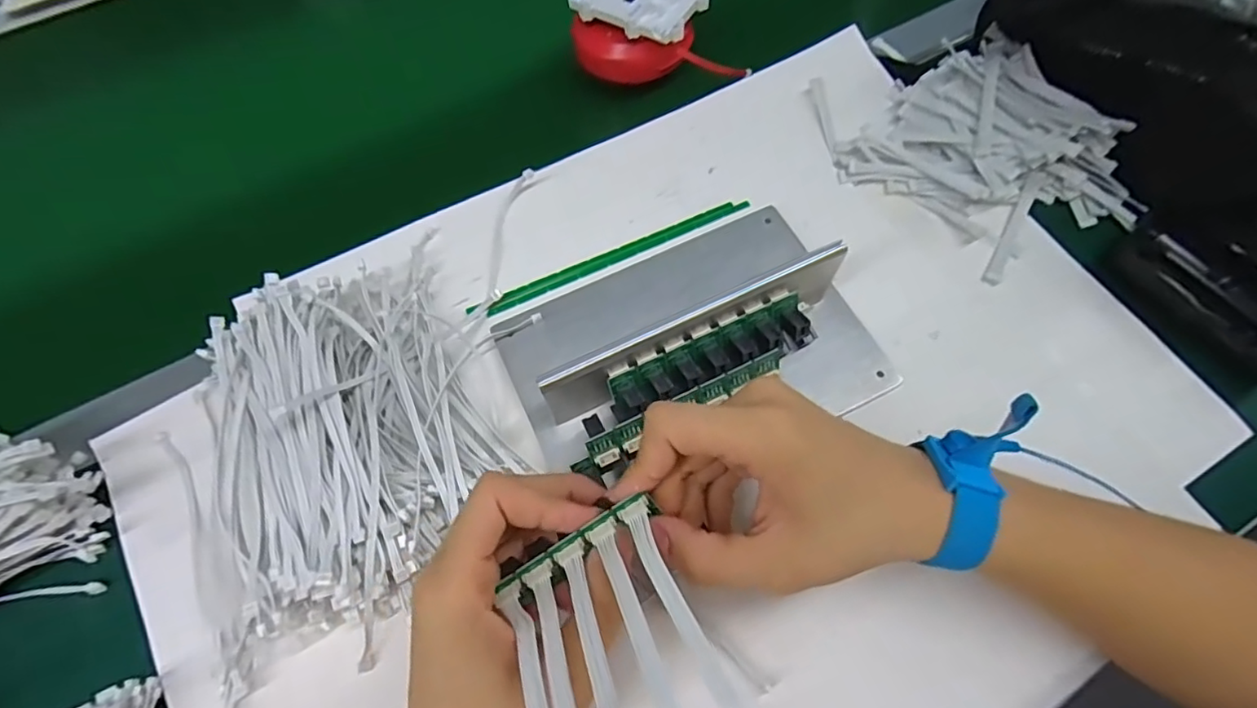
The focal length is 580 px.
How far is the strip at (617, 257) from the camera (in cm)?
37.6
